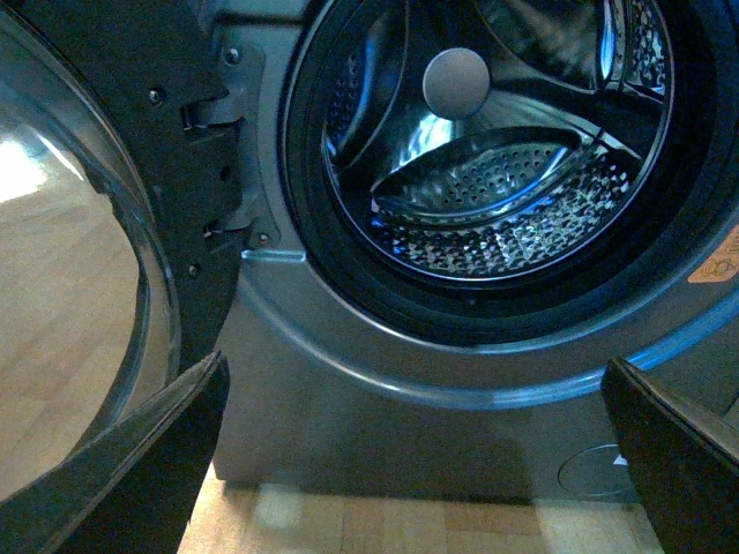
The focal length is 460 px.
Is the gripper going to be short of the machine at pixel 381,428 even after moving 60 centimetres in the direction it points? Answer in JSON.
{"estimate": false}
